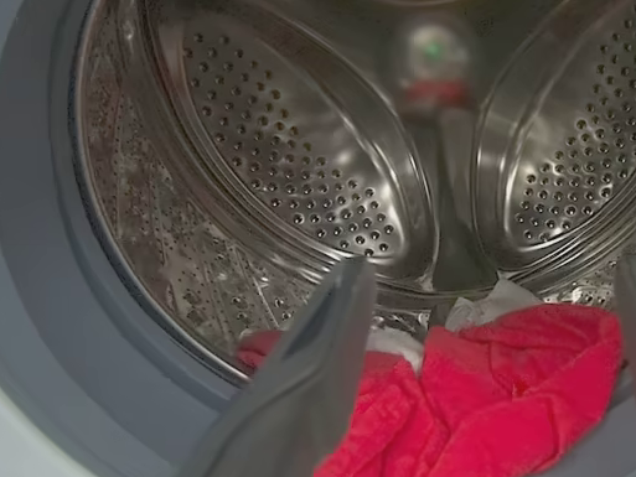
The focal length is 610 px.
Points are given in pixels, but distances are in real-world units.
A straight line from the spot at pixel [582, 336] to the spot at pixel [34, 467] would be 27 cm long.
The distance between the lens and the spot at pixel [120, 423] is 28 cm.
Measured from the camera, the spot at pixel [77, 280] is 30 cm away.
